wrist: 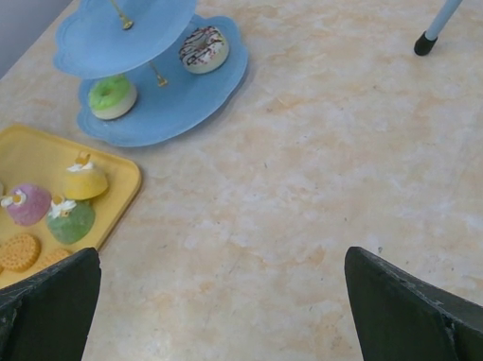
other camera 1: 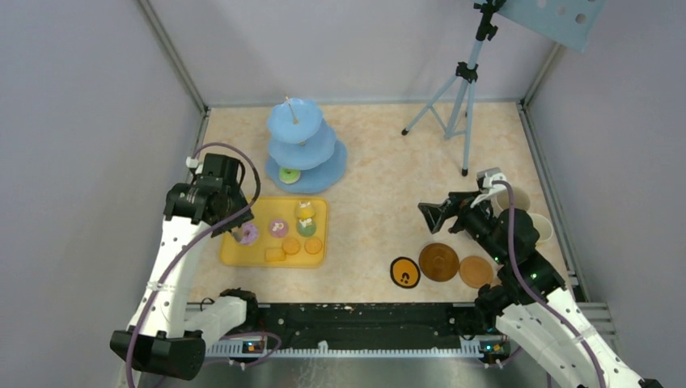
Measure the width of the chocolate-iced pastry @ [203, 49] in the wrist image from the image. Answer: 6.7 cm
